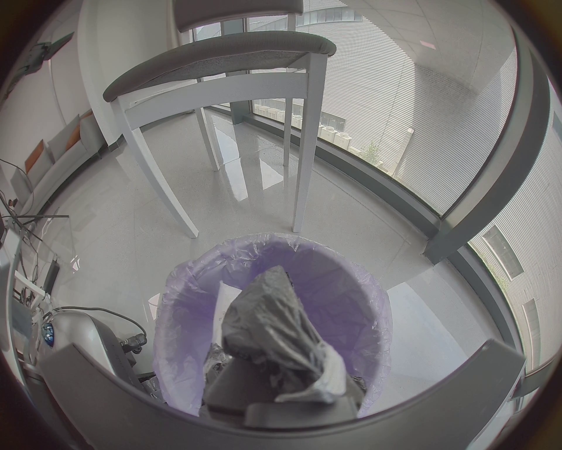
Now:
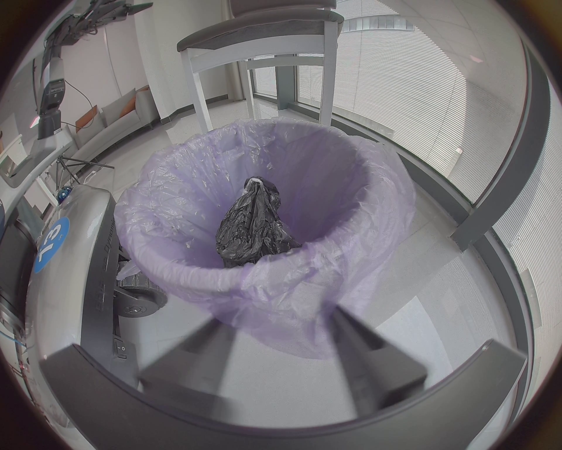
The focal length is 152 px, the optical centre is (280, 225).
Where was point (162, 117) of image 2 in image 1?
[110, 143]
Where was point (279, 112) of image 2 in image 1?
[235, 128]
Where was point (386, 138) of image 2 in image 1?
[353, 155]
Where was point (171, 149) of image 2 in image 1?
[159, 308]
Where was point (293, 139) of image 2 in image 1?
[293, 260]
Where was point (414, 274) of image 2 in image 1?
[396, 303]
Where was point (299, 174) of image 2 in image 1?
[304, 293]
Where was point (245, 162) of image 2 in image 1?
[241, 282]
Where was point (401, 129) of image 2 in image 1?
[368, 146]
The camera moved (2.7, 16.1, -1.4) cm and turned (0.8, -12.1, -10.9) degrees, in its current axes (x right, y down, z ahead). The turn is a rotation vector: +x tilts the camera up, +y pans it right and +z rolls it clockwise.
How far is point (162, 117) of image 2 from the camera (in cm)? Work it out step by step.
Match in image 1: (110, 143)
Lens distortion: too large to triangulate
Depth ≈ 168.3 cm
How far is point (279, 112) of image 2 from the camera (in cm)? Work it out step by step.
Match in image 1: (235, 128)
Lens distortion: too large to triangulate
Depth ≈ 104.9 cm
